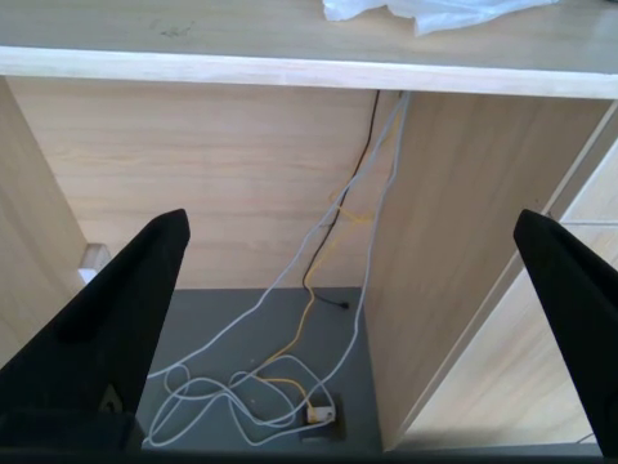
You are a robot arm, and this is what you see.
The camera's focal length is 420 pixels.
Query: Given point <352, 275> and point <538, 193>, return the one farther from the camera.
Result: Probably point <352, 275>.
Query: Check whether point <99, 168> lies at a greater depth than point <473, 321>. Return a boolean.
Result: True
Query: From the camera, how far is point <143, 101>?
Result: Around 84.5 centimeters.
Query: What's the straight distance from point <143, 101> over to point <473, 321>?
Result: Approximately 70.8 centimeters.
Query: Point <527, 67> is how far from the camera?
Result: It's 25.7 centimeters away.
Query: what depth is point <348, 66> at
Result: Approximately 24.5 centimeters.
